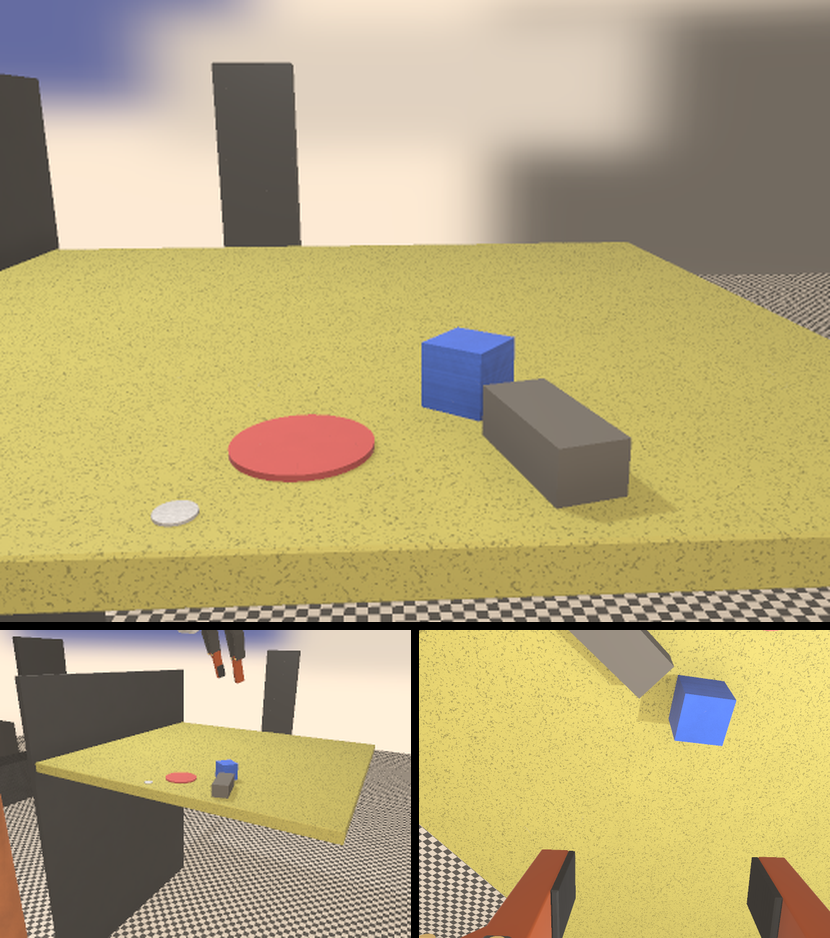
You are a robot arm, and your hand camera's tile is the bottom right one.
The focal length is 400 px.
1. Is it the case that the spot at column 637, row 695 lies farther from the camera than the spot at column 666, row 881?
no
2. the camera and the cube located at column 700, row 710 less than 20 cm apart?
no
3. Distance of the block located at column 628, row 656 from the lens? In centimetres, please. Use a full sentence.
The distance from the camera to the block located at column 628, row 656 is 33.1 cm.
4. closest to cam between the spot at column 722, row 632 and the spot at column 500, row 799? Use a full sentence.
Of the spot at column 722, row 632 and the spot at column 500, row 799, the lower depth value goes to the spot at column 722, row 632.
5. Tell me how far it is between the cube located at column 700, row 710 and the spot at column 728, row 682. In centimetres, please. Use a full sentence.
The 3D distance between the cube located at column 700, row 710 and the spot at column 728, row 682 comes to 5.7 cm.
6. What's the camera's distance to the spot at column 627, row 747? In centimetres, please. Use a full sentence.
Seen from the camera, the spot at column 627, row 747 lies at a depth of 41.7 cm.
